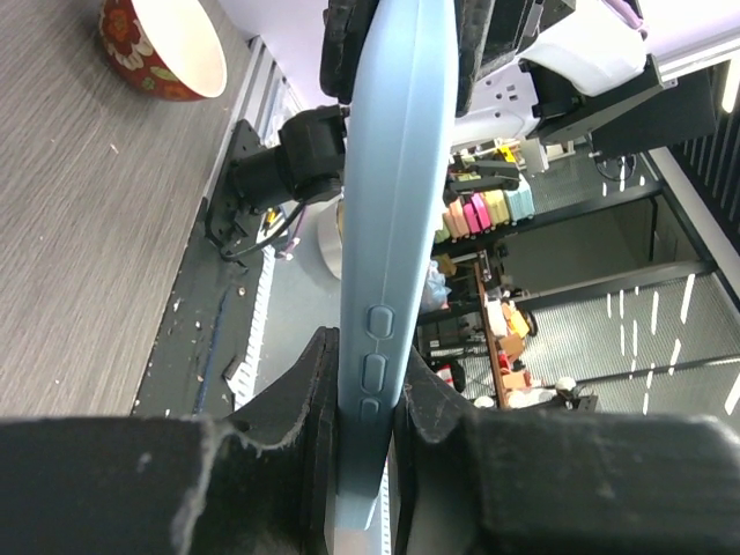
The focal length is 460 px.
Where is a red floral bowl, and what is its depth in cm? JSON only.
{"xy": [176, 29], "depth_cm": 40.4}
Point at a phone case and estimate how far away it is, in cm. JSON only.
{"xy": [494, 211], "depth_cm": 481.7}
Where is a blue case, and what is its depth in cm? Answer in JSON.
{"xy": [520, 202], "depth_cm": 476.9}
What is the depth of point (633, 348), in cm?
400.7
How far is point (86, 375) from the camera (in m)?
0.30
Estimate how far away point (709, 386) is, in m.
3.72
